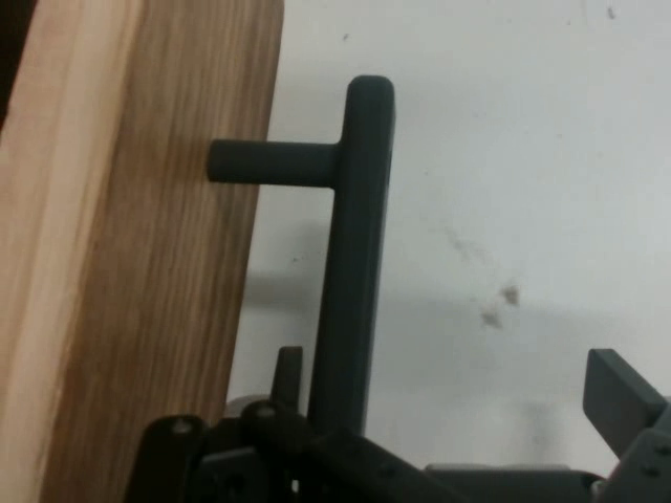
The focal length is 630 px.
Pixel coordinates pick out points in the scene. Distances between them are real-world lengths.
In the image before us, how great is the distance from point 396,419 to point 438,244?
0.069m

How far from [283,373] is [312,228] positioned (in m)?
0.110

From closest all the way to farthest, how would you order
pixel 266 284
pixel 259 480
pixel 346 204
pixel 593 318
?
pixel 259 480 → pixel 346 204 → pixel 593 318 → pixel 266 284

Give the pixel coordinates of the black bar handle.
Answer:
(351, 263)

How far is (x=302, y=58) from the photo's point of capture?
0.283m

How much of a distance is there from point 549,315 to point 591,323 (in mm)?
15

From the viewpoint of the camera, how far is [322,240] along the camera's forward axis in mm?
259

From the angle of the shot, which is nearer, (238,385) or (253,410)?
(253,410)

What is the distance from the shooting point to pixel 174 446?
0.374 feet

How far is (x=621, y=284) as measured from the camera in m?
0.235

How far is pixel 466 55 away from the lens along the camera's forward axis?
27.1cm

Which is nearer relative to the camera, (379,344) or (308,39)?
(379,344)

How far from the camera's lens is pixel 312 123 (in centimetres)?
27.4

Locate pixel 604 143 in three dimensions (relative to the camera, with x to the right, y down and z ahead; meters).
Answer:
(0.105, -0.042, 0.250)

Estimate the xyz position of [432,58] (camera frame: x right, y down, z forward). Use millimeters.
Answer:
(41, -83, 273)

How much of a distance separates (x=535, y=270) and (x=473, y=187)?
0.041 m

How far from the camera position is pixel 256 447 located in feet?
0.406

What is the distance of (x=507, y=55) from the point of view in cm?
26.7
